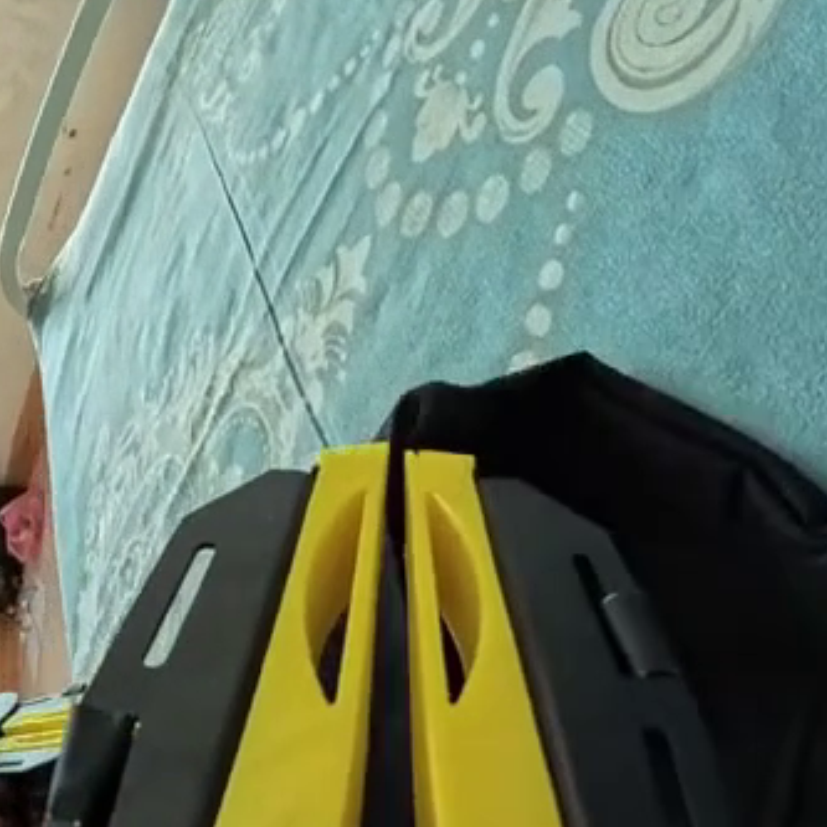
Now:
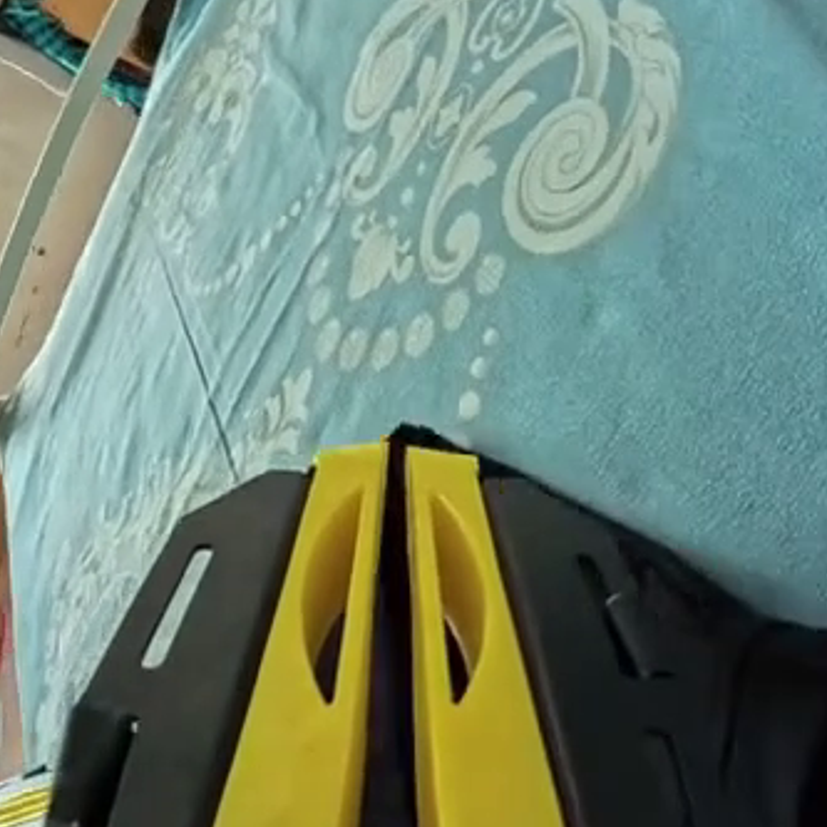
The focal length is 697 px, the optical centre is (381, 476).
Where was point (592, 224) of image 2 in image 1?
[694, 80]
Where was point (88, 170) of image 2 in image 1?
[119, 44]
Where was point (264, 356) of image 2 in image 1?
[316, 224]
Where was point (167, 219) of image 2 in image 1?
[207, 87]
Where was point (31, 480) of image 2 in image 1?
[67, 363]
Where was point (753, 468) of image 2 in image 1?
out of view
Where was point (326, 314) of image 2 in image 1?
[386, 177]
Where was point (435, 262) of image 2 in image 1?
[511, 120]
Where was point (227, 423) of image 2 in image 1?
[275, 295]
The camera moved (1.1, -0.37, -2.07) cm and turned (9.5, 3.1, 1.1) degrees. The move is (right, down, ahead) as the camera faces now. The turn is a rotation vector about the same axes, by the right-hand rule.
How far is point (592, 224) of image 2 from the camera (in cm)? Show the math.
Match in image 1: (694, 80)
Lens distortion: too large to triangulate
Depth: about 22.5 cm
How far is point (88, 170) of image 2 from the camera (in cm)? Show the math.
Match in image 1: (119, 44)
Lens distortion: too large to triangulate
Depth: about 271.3 cm
